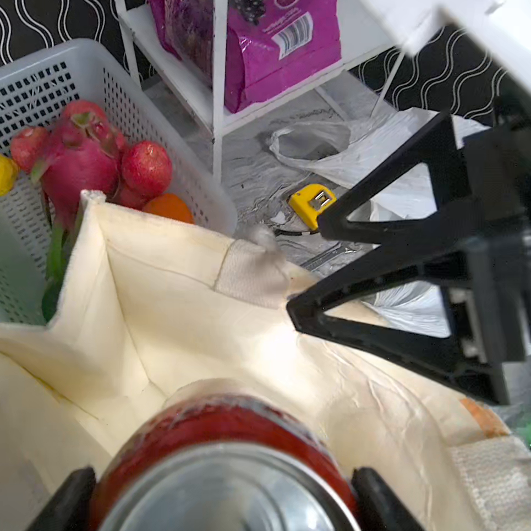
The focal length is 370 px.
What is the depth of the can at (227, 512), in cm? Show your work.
True size ≈ 5.6 cm
Endpoints: (89, 514), (354, 512)
Size in pixels = √((354 − 89)² + (514 − 512)²) = 265 px
Depth = focal length × true size ÷ size in pixels = 370 × 5.6 ÷ 265 = 7.8 cm
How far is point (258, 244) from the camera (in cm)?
19.4
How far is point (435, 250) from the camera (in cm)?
10.7
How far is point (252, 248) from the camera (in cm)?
19.6
